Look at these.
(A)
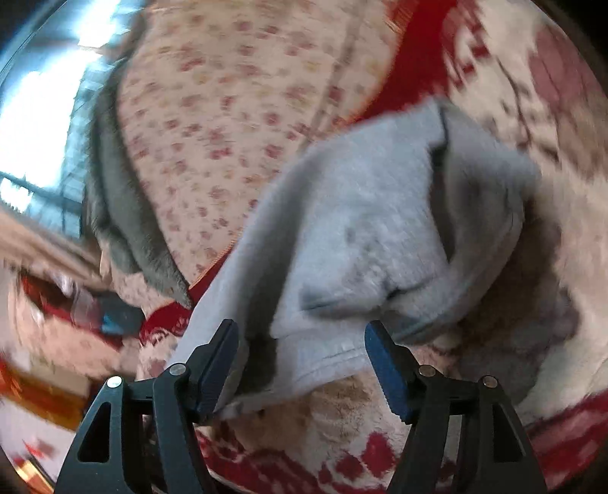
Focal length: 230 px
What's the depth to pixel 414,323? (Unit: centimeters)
12.3 cm
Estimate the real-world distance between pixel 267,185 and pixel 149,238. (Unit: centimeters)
39.7 cm
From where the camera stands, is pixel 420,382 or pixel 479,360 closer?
Pixel 420,382
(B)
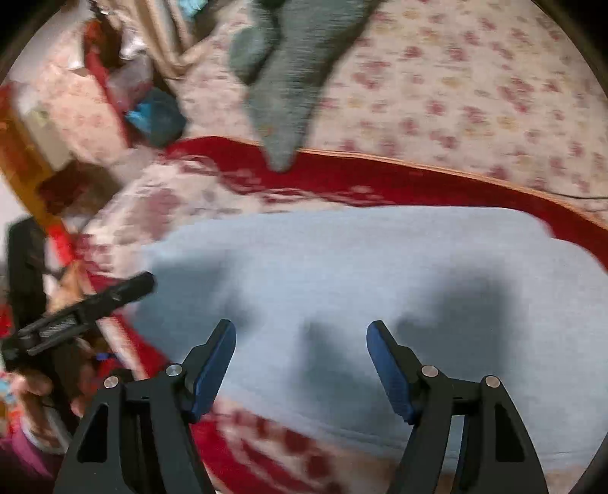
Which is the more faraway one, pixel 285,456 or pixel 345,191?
Pixel 345,191
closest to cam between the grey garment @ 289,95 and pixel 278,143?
The grey garment @ 289,95
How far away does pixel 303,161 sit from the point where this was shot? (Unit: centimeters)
42.1 cm
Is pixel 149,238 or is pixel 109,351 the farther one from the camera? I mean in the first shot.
Pixel 109,351
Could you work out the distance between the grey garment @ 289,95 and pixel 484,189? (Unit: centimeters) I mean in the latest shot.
36.8 cm
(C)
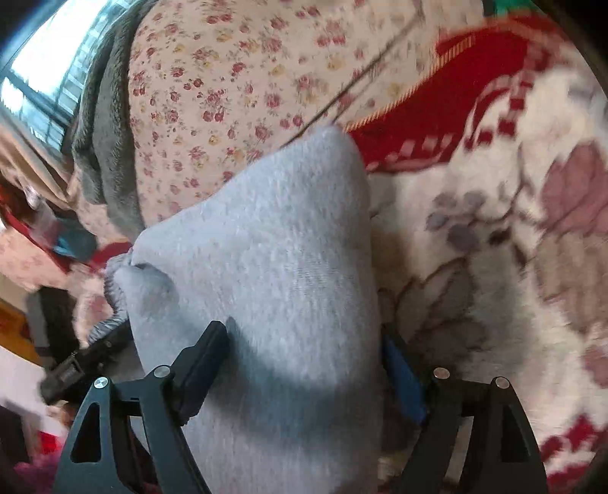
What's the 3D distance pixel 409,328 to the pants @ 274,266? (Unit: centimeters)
10.9 cm
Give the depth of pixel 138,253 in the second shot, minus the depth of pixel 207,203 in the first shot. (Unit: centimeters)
-8.3 cm
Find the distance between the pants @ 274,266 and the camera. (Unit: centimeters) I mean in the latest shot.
10.4 cm
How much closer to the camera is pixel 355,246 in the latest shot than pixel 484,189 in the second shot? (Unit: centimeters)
13.9 cm
